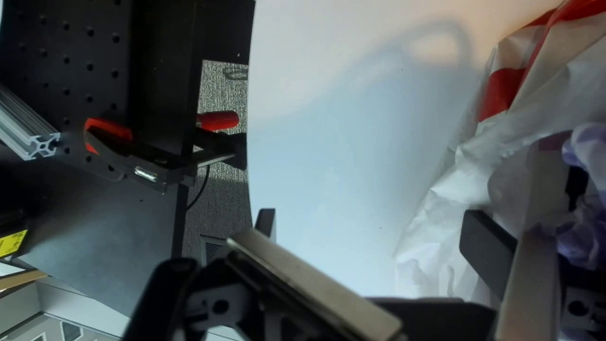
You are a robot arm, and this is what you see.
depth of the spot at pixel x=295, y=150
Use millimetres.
243 mm
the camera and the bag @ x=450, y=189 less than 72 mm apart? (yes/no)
no
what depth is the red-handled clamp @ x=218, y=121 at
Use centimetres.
40 cm
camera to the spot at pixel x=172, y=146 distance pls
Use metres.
0.27 m
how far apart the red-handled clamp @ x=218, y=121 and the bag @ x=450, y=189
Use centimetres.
30 cm
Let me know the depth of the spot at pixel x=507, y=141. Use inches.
5 in
